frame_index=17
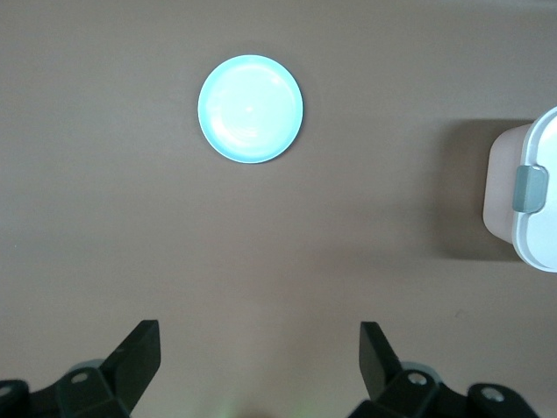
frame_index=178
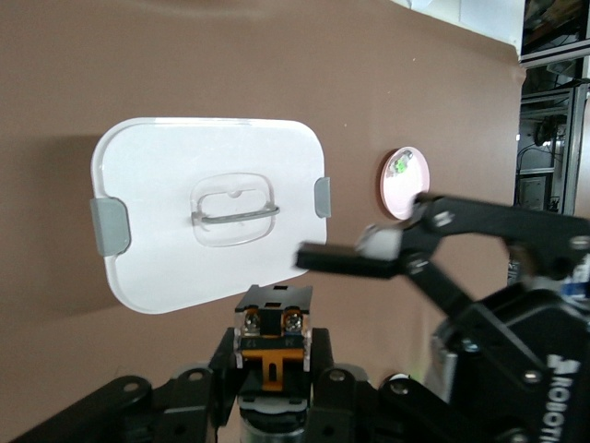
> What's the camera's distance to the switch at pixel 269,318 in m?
It's about 0.125 m away.
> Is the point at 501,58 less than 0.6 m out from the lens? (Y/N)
N
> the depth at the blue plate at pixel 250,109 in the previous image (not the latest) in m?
That's 0.611 m.
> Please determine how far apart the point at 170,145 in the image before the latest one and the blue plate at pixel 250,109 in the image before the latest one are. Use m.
Just about 0.163 m.
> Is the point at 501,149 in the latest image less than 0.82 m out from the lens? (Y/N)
N
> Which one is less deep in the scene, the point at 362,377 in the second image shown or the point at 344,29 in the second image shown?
The point at 362,377 in the second image shown.
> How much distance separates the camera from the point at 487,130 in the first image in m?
Roughly 0.601 m.
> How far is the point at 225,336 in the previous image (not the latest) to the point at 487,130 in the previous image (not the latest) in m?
Somewhere around 0.626 m.
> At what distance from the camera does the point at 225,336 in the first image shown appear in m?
About 0.677 m.
